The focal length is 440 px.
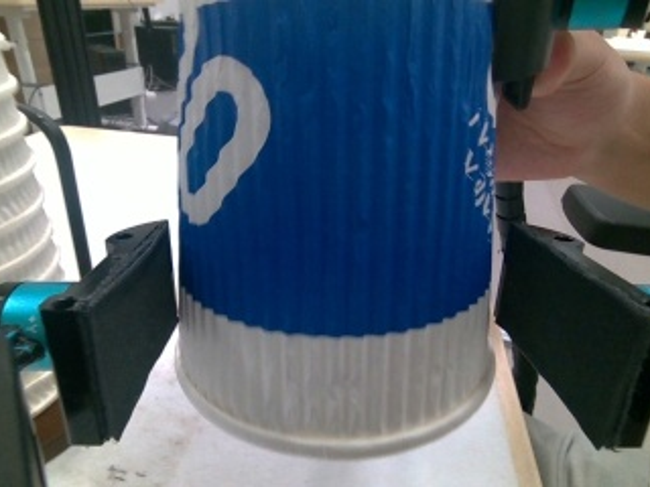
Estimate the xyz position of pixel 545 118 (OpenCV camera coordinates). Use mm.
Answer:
(94, -54, 194)

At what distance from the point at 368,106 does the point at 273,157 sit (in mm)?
19

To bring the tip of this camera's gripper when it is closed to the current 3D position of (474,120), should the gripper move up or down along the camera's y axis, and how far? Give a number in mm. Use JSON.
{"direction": "up", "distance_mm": 29}

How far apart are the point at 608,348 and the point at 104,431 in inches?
3.24

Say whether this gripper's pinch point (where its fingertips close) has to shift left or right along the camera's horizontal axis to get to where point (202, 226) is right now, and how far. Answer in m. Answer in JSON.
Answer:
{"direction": "left", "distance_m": 0.025}

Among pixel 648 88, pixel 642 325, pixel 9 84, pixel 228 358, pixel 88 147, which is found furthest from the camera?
pixel 88 147

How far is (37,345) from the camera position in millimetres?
70

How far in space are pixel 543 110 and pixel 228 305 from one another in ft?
0.55

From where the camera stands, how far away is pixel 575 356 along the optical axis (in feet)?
0.27

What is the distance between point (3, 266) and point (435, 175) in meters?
0.15

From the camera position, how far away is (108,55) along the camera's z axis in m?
2.35

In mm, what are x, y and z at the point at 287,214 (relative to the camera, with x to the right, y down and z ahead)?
(-6, -5, 72)

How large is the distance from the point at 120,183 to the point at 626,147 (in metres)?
0.41

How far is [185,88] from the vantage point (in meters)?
0.09

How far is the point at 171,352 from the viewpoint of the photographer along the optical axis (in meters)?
0.23

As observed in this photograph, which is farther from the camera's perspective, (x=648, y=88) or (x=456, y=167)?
(x=648, y=88)

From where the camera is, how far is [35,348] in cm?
6.9

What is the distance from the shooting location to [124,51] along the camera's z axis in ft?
8.03

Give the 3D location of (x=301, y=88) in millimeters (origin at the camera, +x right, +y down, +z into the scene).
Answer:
(-4, -26, 74)

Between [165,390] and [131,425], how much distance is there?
0.076ft

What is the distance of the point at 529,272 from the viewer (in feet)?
0.31

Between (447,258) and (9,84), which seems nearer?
(447,258)

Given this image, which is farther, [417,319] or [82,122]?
[82,122]

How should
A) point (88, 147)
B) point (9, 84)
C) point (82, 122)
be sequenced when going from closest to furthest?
point (9, 84)
point (88, 147)
point (82, 122)

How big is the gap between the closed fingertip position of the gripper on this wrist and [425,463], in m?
0.12

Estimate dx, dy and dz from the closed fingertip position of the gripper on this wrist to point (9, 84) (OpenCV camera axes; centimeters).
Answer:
(-11.3, -6.2, 3.1)

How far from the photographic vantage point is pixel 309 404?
8.7 cm
